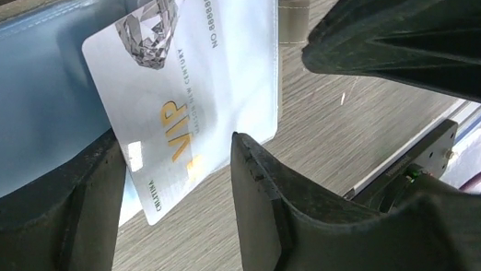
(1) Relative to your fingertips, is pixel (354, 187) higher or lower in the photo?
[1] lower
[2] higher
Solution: 1
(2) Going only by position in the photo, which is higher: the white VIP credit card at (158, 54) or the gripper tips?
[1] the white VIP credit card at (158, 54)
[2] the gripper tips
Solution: 1
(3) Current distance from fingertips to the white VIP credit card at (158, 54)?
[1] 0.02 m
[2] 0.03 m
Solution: 2
